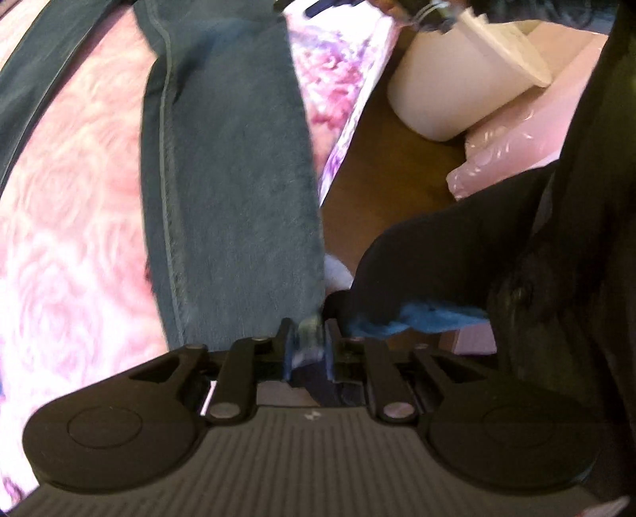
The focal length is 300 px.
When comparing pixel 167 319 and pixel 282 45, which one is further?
pixel 282 45

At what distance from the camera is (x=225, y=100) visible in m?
0.29

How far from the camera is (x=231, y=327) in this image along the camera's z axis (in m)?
0.25

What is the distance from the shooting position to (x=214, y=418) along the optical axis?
0.188ft

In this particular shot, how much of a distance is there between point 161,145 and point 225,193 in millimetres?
93

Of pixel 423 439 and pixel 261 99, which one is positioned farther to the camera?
pixel 261 99

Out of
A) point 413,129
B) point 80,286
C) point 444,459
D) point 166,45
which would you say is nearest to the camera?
point 444,459

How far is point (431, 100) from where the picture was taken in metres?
0.92

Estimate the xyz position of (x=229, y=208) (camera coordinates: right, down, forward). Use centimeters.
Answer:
(-8.4, -4.7, 27.2)

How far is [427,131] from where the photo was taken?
1.07 metres

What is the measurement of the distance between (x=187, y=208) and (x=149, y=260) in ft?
0.20

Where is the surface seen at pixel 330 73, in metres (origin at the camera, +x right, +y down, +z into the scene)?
(0.019, -0.264, 0.364)

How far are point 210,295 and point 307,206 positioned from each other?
0.13m

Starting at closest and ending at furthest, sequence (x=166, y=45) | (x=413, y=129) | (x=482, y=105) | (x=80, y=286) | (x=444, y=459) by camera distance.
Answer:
1. (x=444, y=459)
2. (x=80, y=286)
3. (x=166, y=45)
4. (x=482, y=105)
5. (x=413, y=129)

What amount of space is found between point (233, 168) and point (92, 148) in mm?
172

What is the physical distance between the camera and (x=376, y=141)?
1.02m

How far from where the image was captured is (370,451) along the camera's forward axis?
1.93 inches

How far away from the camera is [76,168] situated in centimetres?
22.9

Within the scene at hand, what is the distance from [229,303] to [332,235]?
66.2cm

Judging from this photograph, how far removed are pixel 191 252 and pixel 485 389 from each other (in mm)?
252

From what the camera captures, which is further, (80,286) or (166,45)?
(166,45)

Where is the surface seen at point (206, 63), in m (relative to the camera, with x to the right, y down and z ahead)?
(-0.141, -0.247, 0.296)

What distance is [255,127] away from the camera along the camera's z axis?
297 mm
